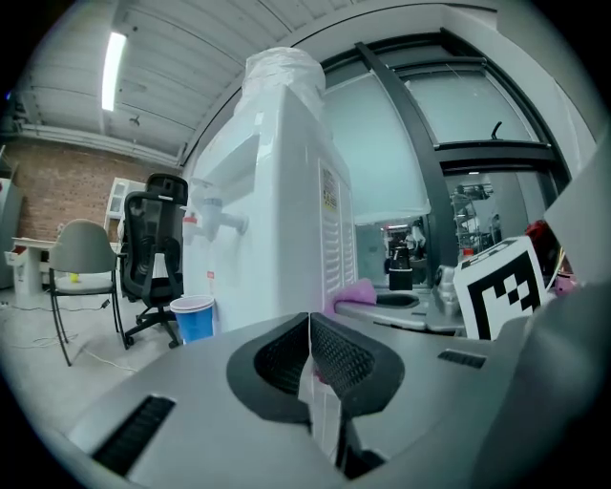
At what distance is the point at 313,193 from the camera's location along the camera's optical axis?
0.17 meters

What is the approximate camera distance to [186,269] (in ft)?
0.81

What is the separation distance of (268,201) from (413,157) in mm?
845

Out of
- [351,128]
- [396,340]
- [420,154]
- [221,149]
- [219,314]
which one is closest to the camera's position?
[396,340]

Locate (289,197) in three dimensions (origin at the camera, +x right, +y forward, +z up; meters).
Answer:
(-0.016, 0.129, 0.044)

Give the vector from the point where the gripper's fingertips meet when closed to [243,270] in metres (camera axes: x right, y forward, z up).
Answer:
(-0.089, 0.064, 0.019)

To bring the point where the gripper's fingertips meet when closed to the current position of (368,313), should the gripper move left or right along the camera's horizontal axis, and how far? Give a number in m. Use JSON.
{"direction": "right", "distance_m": 0.049}

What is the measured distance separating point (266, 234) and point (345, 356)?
99mm

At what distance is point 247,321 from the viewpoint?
165mm

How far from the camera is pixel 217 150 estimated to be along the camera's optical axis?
0.19 meters

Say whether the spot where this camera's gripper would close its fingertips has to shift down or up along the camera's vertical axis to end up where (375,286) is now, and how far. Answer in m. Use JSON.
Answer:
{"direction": "down", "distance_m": 0.175}

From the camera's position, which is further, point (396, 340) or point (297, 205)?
point (297, 205)

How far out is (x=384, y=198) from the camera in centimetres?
66.9

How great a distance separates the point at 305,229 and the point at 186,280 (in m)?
0.28

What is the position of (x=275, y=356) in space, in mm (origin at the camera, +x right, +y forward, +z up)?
(-17, 65, -61)

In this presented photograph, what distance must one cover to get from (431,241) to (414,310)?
661mm

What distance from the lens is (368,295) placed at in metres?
0.15

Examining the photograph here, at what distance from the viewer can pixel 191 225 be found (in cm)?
20.0

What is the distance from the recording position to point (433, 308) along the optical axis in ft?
0.31

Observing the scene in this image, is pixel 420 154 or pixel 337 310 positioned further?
pixel 420 154

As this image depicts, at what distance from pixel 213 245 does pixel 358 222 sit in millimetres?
688

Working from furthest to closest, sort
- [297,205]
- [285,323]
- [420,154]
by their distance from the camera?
[420,154] > [297,205] > [285,323]

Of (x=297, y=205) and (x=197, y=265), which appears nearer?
(x=297, y=205)

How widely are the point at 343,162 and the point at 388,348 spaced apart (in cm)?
35.3

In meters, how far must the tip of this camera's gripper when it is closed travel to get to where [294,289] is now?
0.03

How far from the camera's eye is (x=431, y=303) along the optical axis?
105 millimetres

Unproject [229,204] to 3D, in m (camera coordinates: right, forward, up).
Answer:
(-0.121, 0.204, 0.061)
